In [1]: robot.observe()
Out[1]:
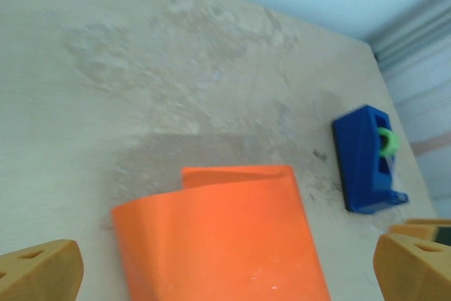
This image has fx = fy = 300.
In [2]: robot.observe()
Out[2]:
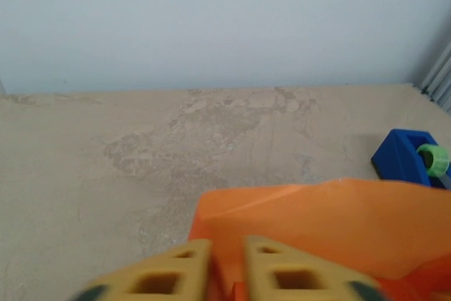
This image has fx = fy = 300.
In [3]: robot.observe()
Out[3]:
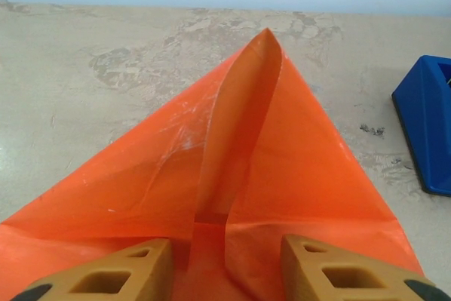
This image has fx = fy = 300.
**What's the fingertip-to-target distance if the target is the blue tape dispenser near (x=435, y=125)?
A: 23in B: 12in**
B

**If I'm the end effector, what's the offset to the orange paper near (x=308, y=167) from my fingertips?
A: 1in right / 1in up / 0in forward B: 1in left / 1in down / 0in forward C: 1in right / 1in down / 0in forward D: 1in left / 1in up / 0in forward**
A

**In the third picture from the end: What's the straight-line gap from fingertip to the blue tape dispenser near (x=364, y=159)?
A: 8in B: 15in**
B

